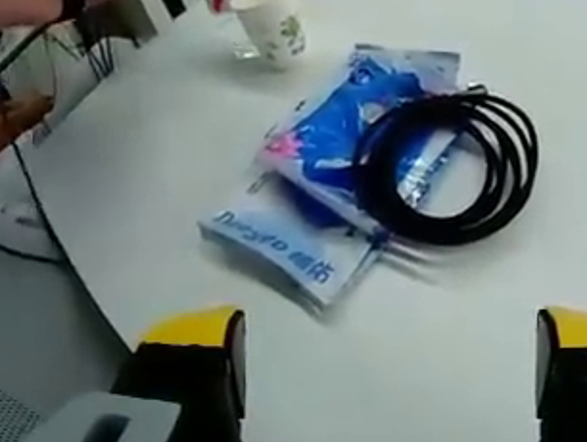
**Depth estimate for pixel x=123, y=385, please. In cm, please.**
Somewhere near 8.0 cm.

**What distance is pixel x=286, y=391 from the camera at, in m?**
Pixel x=286, y=391 sits about 0.217 m away.

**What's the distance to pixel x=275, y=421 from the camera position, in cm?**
It's roughly 20.9 cm from the lens.

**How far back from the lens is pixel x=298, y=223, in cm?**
Roughly 26.6 cm.

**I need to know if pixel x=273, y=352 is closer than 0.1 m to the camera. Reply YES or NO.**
NO

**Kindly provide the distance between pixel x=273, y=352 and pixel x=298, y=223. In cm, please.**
8.5 cm or so.

